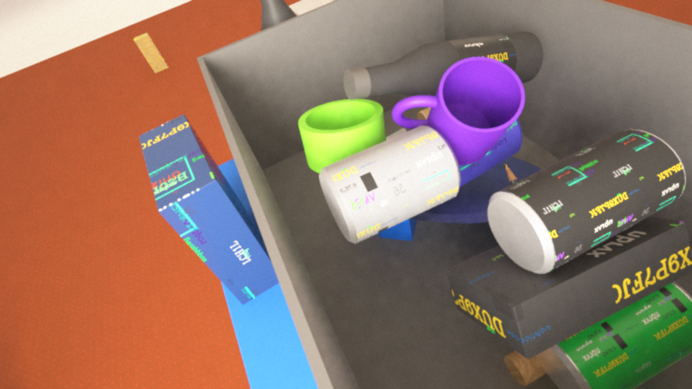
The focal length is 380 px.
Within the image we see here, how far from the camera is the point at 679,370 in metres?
0.343

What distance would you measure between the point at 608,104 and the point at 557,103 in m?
0.074

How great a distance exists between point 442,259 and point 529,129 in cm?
25.4

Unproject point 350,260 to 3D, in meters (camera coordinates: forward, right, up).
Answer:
(0.505, 0.006, -0.088)

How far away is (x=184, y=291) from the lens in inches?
58.47

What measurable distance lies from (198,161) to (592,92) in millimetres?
449

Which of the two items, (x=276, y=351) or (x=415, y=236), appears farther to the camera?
(x=415, y=236)

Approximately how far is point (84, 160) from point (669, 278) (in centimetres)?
279.5

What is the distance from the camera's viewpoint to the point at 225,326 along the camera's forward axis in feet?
4.387

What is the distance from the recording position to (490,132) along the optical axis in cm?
31.0

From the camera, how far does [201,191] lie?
0.373 m

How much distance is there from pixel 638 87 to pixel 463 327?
306mm

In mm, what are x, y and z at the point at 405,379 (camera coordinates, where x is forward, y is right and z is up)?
(391, 61, -190)

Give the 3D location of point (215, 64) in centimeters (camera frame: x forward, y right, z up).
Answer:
(53.7, -18.5, 18.4)

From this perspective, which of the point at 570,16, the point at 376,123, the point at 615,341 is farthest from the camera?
the point at 570,16

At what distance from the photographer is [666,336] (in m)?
0.281

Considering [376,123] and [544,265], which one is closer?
[544,265]

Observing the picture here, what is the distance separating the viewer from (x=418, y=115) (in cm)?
63.6

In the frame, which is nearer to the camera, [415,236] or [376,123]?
[376,123]

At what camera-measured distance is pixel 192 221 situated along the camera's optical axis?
38.8 centimetres

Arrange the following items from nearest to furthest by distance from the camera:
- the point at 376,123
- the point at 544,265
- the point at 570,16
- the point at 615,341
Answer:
the point at 544,265
the point at 615,341
the point at 376,123
the point at 570,16

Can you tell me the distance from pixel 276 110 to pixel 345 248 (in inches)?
10.14

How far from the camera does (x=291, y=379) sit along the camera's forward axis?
0.421 m
